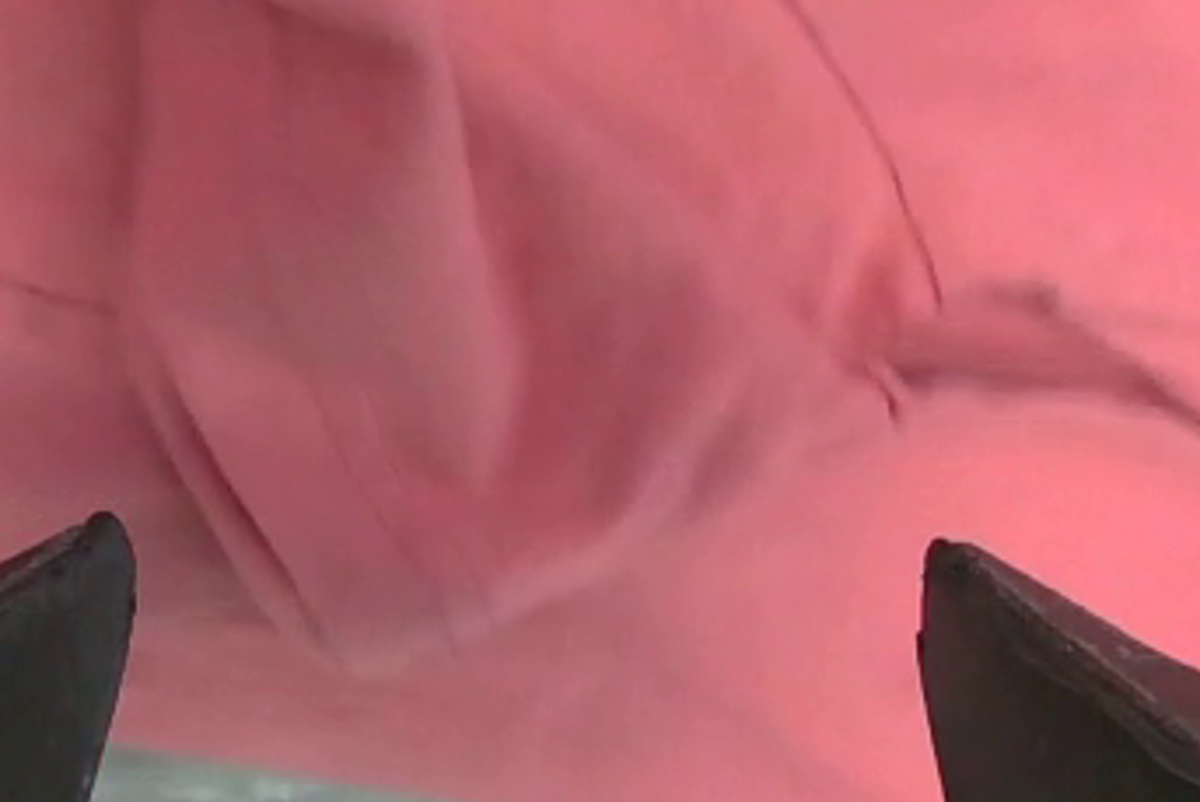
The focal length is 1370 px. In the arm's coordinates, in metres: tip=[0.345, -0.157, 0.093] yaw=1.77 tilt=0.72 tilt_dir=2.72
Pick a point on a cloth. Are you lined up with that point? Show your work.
Cloth: pixel (568, 103)
Going straight down, the gripper lands at: (328, 382)
Offset right in the image ≈ 0.043 m
Offset up in the image ≈ 0.039 m
Image right, in the arm's axes = (cos(yaw), sin(yaw)) = (cos(1.77), sin(1.77)) = (-0.198, 0.980)
Image up, in the arm's axes = (-sin(yaw), cos(yaw)) = (-0.980, -0.198)
Move = offset right × image right + offset up × image up = 0.043 × (-0.198, 0.980) + 0.039 × (-0.980, -0.198) = (-0.047, 0.034) m
New position = tip + move = (0.345, -0.157) + (-0.047, 0.034) = (0.298, -0.123) m
Distance to move = √((-0.047)² + 0.034²) = 0.058 m
Lined up (within 0.02 m)? 0.058 ≥ 0.02, so no
